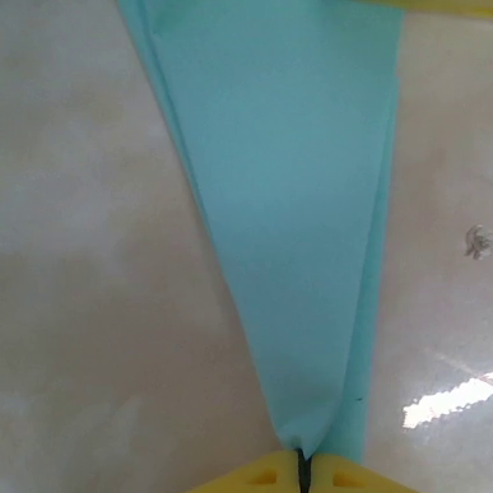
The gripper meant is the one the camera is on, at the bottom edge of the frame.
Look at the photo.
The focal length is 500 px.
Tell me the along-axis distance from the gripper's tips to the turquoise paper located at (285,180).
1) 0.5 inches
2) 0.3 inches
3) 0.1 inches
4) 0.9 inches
4)
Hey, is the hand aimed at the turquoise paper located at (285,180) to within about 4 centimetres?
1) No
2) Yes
1)
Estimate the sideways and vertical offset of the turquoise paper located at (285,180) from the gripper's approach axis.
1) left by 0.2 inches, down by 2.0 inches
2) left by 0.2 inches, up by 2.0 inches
2)
